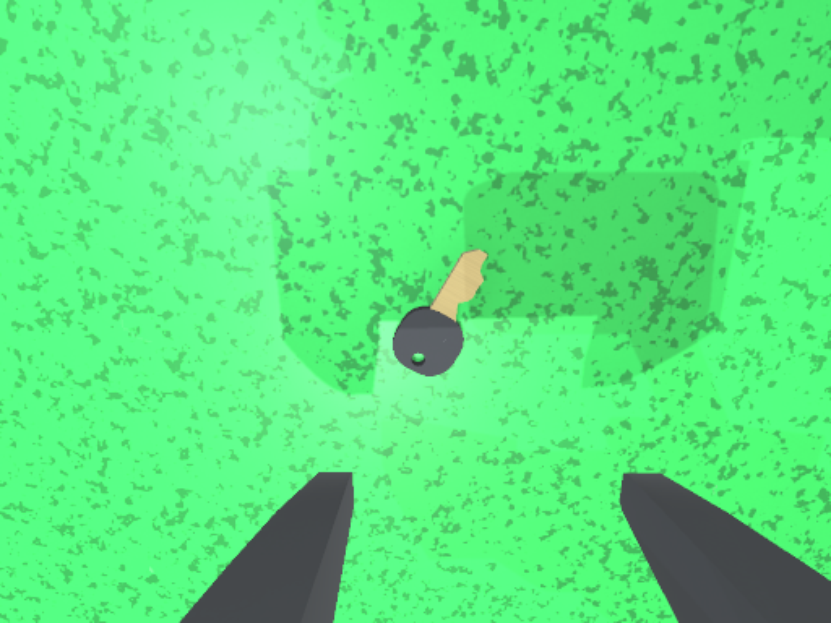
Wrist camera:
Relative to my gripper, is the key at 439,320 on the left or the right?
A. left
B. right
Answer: A
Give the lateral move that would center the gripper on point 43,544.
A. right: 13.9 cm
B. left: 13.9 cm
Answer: B
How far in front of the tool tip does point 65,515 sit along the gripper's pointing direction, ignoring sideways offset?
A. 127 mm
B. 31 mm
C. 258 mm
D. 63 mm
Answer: B
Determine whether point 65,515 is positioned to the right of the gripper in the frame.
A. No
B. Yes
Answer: A
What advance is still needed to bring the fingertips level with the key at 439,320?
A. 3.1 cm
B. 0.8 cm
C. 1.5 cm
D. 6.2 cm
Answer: A
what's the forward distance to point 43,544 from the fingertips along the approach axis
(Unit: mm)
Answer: 30 mm
